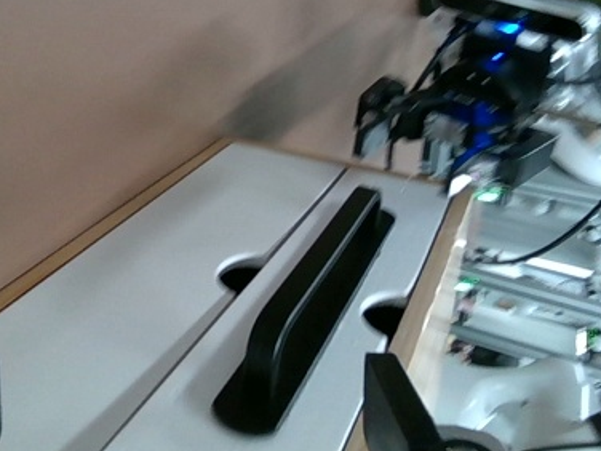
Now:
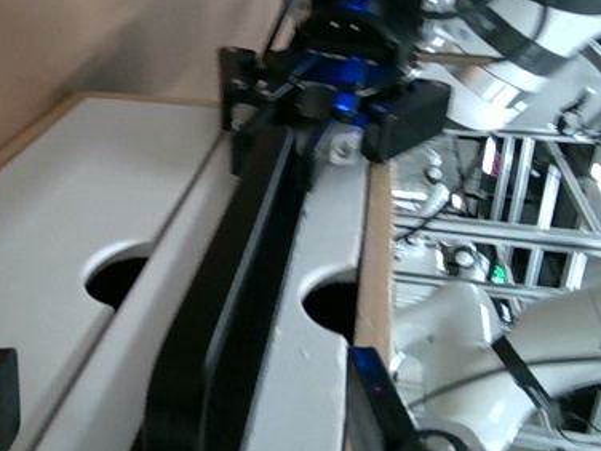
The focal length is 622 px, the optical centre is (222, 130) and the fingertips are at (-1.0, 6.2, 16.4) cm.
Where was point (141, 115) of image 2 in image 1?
[275, 160]
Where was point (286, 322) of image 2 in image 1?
[347, 322]
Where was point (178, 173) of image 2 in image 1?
[296, 208]
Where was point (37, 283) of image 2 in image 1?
[187, 269]
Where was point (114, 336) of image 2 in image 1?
[234, 308]
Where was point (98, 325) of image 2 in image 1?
[225, 300]
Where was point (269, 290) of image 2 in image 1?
[339, 299]
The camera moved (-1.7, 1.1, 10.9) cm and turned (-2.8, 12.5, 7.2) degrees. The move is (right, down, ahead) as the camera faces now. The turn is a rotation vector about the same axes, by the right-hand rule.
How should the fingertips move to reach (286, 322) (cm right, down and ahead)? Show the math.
Same point in image 1: (347, 322)
Lens distortion: small
Corrected for the turn = (347, 322) rotated by (2.8, -12.5, -7.2) degrees = (230, 277)
Parallax in x = 230 - 286 = -56 px
Pixels from centre = 230 - 222 = 8 px
Depth = (focal length × move right - pixels from centre × move ahead) / parallax = (622 × (-1.7) - 8 × 10.9) / (-56) = (-1057.4 - 87.2) / (-56) = -1144.6 / (-56) = 20.4 cm
Right of the camera = (x - centre x) × depth / focal length = (286 - 222) × 20.4 / 622 = 2.1 cm
Down from the camera = (y - centre y) × depth / focal length = (322 - 130) × 20.4 / 622 = 6.3 cm
Offset = (right, down, depth) - fingertips = (2.1, 6.3, 20.4) - (-1.0, 6.2, 16.4) = (3.1, 0.1, 4.0) cm
Between the fingers? no
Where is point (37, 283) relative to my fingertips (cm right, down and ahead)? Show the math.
Same point in image 1: (187, 269)
Lens distortion: small
Corrected for the turn = (187, 269) rotated by (2.8, -12.5, -7.2) degrees = (65, 254)
Parallax in y = 254 - 283 = -29 px
Pixels from centre = 254 - 130 = 124 px
Depth = (focal length × move down - pixels from centre × move ahead) / parallax = (622 × 1.1 - 124 × 10.9) / (-29) = (684.2 - 1351.6) / (-29) = -667.4 / (-29) = 23.0 cm
Right of the camera = (x - centre x) × depth / focal length = (37 - 222) × 23.0 / 622 = -6.8 cm
Down from the camera = (y - centre y) × depth / focal length = (283 - 130) × 23.0 / 622 = 5.7 cm
Offset = (right, down, depth) - fingertips = (-6.8, 5.7, 23.0) - (-1.0, 6.2, 16.4) = (-5.8, -0.5, 6.6) cm
Between the fingers? no
